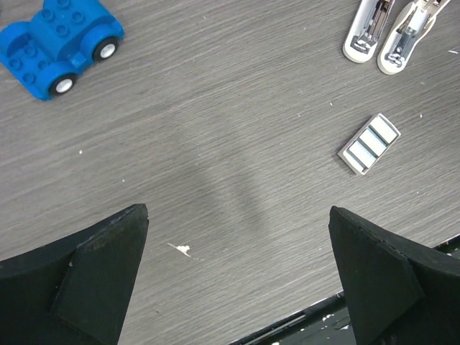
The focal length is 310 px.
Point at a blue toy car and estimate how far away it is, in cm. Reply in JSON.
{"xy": [59, 44], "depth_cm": 24.1}
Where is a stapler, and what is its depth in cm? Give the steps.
Pixel: (396, 53)
Edges: (394, 21), (421, 40)
Size in pixels = √((421 − 394)² + (40 − 21)²) = 33 px
Real size ≈ 3.1 cm
Depth = focal length × real size / size in pixels = 310 × 3.1 / 33 = 29.1 cm
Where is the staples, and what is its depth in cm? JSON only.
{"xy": [369, 144], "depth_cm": 29.1}
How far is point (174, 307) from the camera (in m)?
0.282
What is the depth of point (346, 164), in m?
0.301
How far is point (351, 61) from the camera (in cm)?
30.5
